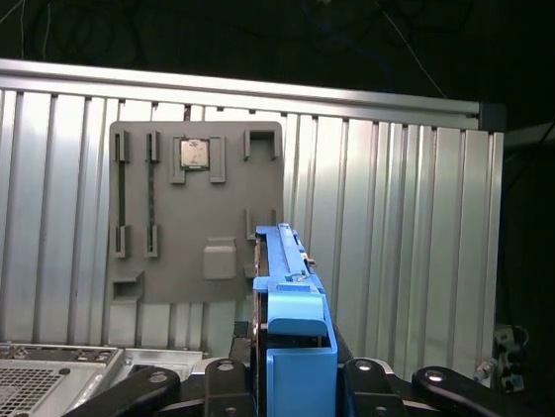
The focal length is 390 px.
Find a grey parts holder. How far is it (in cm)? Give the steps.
Location: (194, 186)
Edges: (194, 301), (197, 122)
Span in the image = √((197 - 194)² + (301 - 122)²) = 179 px
Physical span ≈ 21.7 cm
Distance = focal length · physical span / span in the image = 390 · 21.7 / 179 = 47.3 cm
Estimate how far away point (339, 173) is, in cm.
50.1
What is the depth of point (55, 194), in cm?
46.7
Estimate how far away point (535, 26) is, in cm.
145.5
